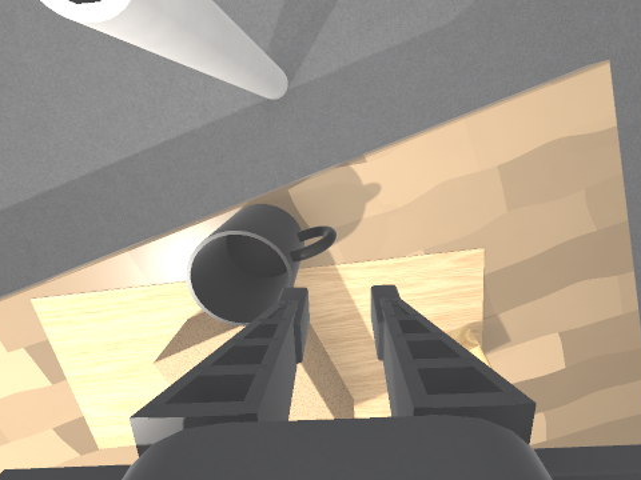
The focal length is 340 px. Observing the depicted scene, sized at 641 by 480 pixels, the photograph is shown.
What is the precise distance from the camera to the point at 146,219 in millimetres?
1154

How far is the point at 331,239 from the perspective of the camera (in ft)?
0.90

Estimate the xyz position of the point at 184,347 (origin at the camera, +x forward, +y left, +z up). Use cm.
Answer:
(31.0, 11.6, -9.4)

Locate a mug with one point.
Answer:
(250,264)

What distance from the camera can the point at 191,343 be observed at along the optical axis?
0.31 metres

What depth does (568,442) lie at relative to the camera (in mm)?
414

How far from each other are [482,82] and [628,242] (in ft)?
2.64

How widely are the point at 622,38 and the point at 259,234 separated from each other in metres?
1.26

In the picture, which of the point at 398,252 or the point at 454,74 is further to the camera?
the point at 454,74

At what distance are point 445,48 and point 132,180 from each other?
1018 mm

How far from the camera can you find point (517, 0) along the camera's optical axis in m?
0.89

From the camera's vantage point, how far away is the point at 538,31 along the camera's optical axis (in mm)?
909

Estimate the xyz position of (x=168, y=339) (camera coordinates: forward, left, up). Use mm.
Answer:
(389, 163, -109)

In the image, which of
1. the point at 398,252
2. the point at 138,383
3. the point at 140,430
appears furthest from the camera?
the point at 138,383

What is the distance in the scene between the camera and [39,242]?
119.9cm

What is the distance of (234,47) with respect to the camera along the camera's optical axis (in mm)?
499

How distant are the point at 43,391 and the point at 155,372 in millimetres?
132
